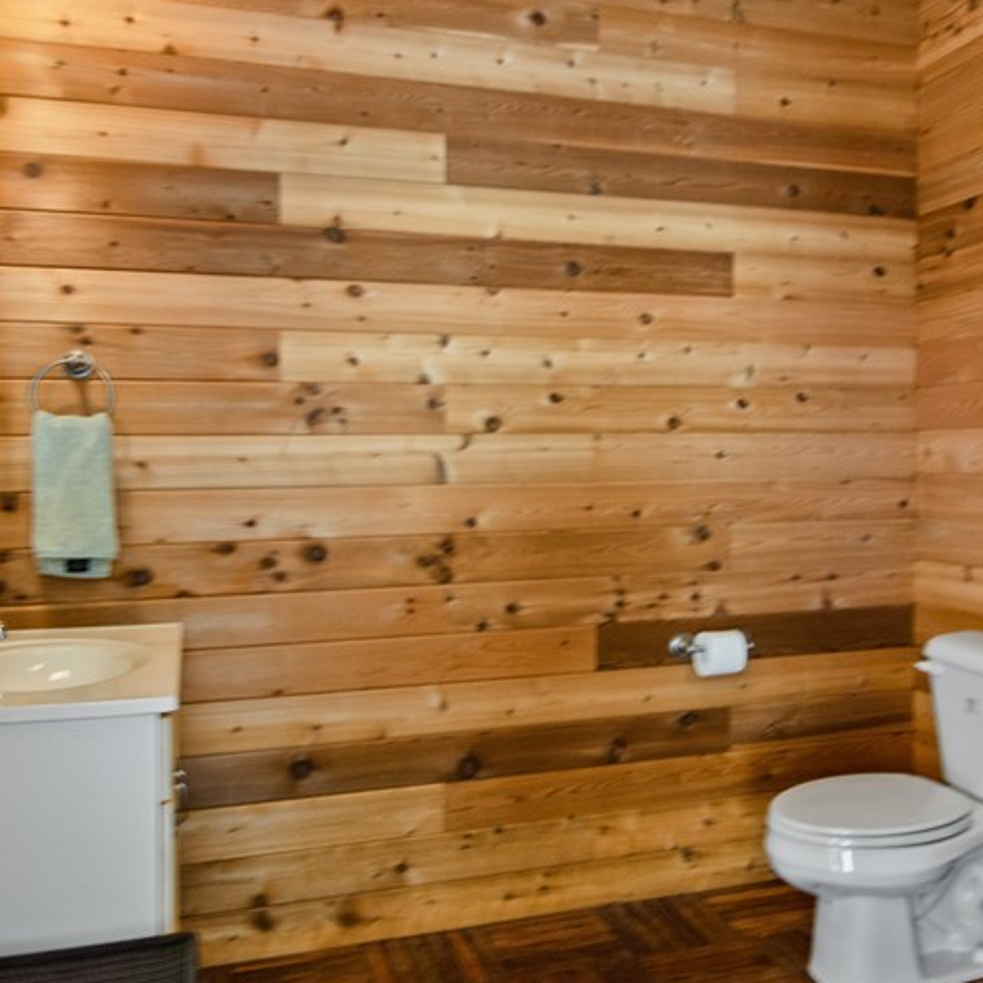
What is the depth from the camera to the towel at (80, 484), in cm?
209.7
